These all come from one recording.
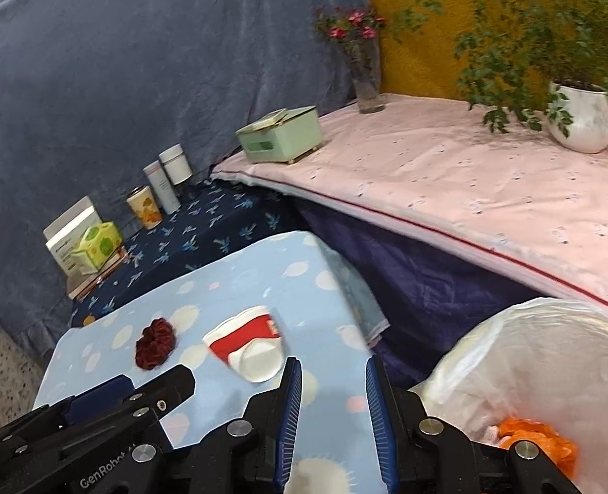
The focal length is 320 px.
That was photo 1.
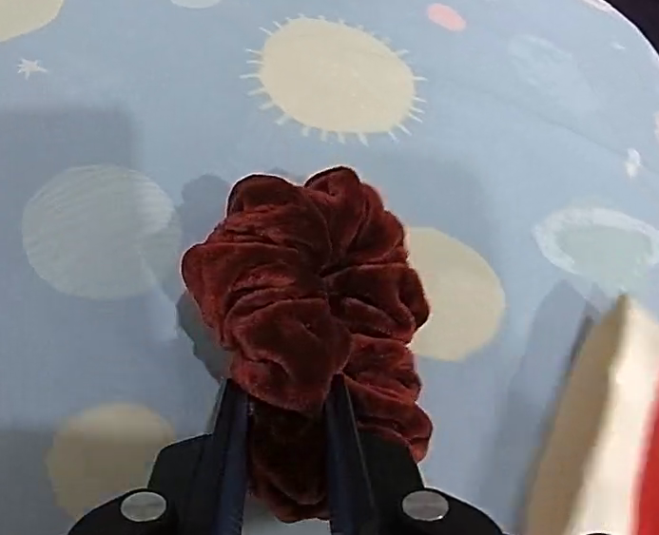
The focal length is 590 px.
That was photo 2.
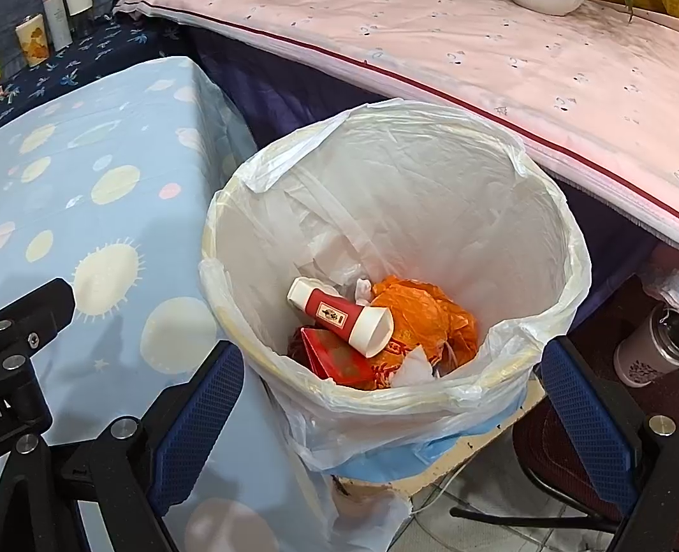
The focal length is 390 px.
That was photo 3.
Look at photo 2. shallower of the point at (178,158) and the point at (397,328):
The point at (397,328)
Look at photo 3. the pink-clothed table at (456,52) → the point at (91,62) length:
752 mm
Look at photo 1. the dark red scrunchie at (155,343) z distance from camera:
390 mm
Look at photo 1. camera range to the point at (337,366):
301 mm
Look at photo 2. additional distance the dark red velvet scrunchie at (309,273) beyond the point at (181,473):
40 mm
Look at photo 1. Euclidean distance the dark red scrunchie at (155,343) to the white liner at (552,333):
483 mm
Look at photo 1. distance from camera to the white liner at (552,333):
243 mm
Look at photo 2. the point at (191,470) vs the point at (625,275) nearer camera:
The point at (191,470)
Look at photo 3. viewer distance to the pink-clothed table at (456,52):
359 mm
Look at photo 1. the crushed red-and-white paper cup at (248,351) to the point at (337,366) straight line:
90 mm
